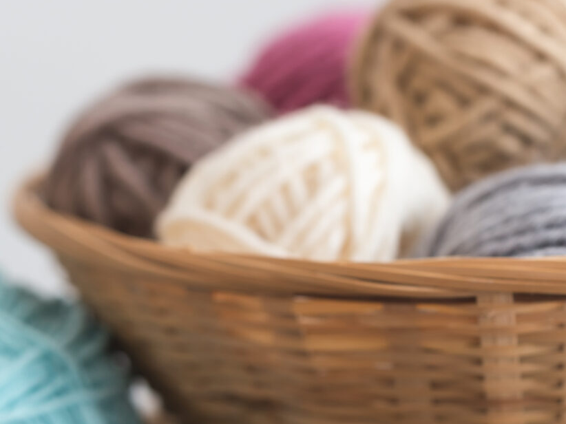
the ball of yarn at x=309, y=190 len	8.4 cm
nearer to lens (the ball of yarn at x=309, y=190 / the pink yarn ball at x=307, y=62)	the ball of yarn
